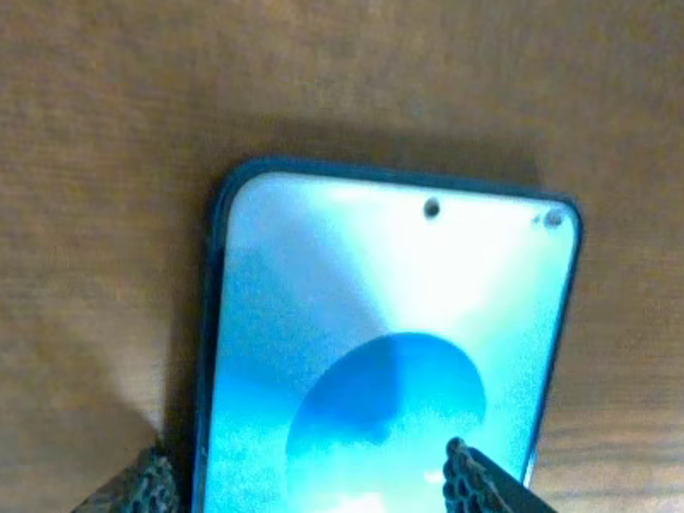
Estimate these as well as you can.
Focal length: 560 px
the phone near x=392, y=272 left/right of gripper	right
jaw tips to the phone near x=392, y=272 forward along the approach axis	1.7 cm
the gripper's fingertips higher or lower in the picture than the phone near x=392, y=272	lower
